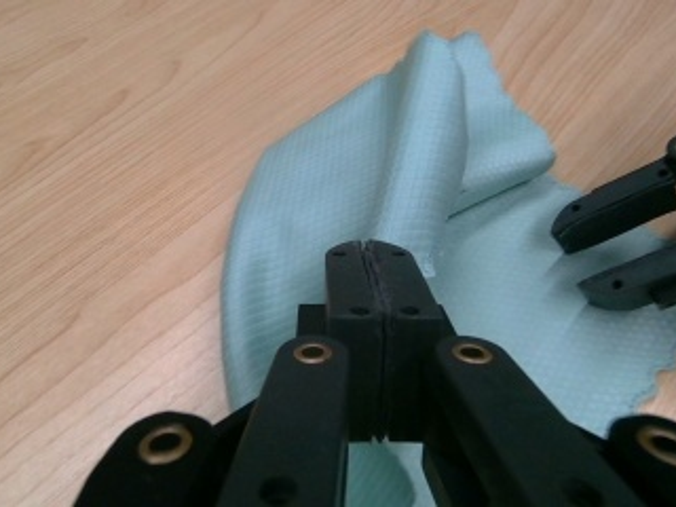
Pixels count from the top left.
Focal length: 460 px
Depth check: which is nearer the camera, pixel 176,87 or the cloth near 400,159?
=> That would be the cloth near 400,159.
Which is the more distant of pixel 117,222 and pixel 594,364?
=> Pixel 117,222, I'd say.
Let me know the depth of pixel 317,203.
=> I'd say 0.165 metres.
Which of pixel 17,222 and pixel 577,96 is at the greater distance from the camera?
=> Pixel 577,96 is further away.
